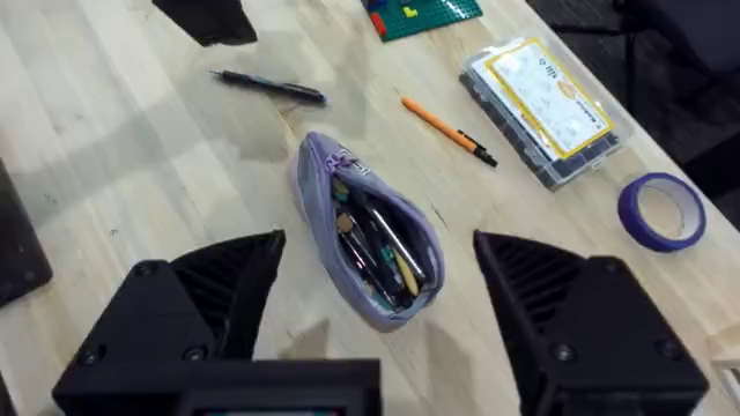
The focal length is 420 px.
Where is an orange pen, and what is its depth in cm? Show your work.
Pixel: (456, 134)
Edges: (402, 98), (496, 162)
Span in pixels = √((496 − 402)² + (162 − 98)²) = 114 px
Real span ≈ 14.4 cm
Depth = focal length × real span ÷ span in pixels = 420 × 14.4 ÷ 114 = 53.1 cm
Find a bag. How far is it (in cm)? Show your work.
Pixel: (325, 163)
Edges: (323, 261), (396, 193)
Span in pixels = √((396 − 323)² + (261 − 193)²) = 100 px
Real span ≈ 10.0 cm
Depth = focal length × real span ÷ span in pixels = 420 × 10.0 ÷ 100 = 42.0 cm
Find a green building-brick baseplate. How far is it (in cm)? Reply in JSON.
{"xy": [430, 17], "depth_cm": 59.4}
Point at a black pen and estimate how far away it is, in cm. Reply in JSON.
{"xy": [291, 90], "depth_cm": 52.3}
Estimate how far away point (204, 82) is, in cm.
52.5
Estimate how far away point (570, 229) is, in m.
0.509
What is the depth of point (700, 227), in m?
0.503
